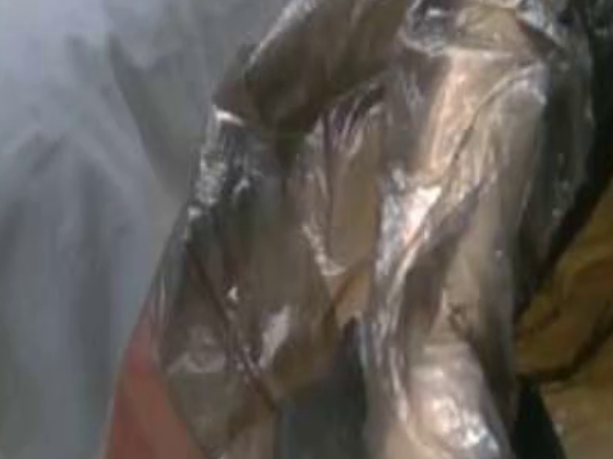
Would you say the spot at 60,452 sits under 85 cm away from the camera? Yes.
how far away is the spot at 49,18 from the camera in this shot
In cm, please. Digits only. 44
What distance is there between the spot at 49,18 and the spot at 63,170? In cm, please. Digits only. 8
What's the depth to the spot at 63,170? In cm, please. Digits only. 40
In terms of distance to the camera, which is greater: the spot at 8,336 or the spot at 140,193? spot at 140,193
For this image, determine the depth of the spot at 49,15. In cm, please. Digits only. 45
